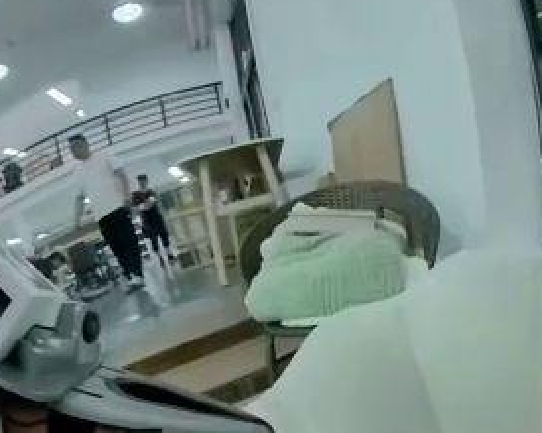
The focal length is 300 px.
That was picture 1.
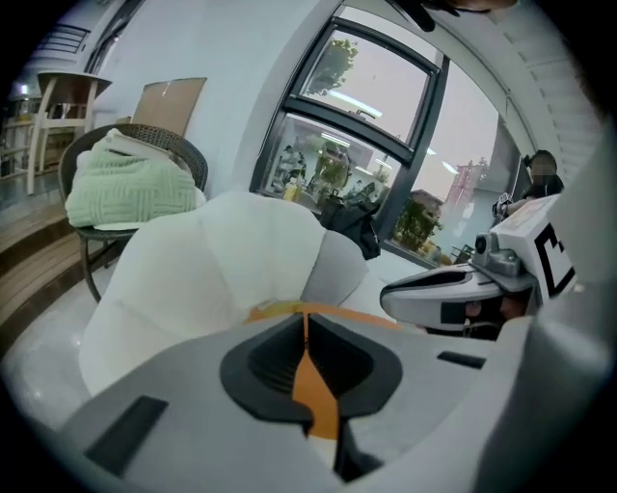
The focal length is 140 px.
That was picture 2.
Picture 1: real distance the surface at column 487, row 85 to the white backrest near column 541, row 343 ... 615 millimeters
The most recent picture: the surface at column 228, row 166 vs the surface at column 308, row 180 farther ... the surface at column 308, row 180
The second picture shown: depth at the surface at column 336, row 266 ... 551 millimeters
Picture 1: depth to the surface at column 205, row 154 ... 1721 millimeters
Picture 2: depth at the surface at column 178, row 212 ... 293 millimeters
